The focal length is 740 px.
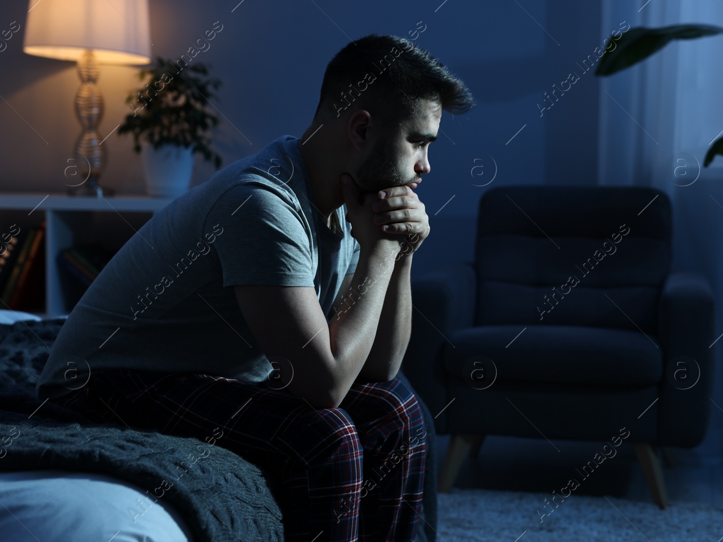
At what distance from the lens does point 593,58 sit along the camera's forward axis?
8.72ft

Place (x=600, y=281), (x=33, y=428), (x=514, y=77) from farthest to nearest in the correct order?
(x=514, y=77)
(x=600, y=281)
(x=33, y=428)

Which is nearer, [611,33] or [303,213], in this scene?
[303,213]

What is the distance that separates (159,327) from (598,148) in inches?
79.4

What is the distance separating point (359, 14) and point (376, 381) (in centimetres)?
201

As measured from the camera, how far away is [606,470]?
7.23 feet

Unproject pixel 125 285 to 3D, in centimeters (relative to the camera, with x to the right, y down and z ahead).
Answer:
(-35, 2, 111)

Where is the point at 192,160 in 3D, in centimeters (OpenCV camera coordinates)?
(-63, -41, 280)

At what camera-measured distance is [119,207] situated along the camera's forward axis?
2566 millimetres

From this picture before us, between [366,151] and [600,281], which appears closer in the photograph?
[366,151]

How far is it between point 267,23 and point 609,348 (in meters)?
1.89

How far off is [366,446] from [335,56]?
62cm

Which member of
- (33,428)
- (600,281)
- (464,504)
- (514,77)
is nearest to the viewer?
(33,428)

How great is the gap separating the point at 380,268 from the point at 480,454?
1.43 metres

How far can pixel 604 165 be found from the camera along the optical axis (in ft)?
8.57

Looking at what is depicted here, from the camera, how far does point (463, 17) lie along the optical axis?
9.14 ft

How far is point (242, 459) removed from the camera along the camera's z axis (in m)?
0.95

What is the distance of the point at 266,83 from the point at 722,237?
1.78 m

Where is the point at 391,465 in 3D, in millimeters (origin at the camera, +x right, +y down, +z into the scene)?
(46, 296, 1125)

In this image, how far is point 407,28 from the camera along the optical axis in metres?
2.84

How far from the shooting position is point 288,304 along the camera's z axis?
0.95m

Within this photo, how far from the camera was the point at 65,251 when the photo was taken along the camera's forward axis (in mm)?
2618
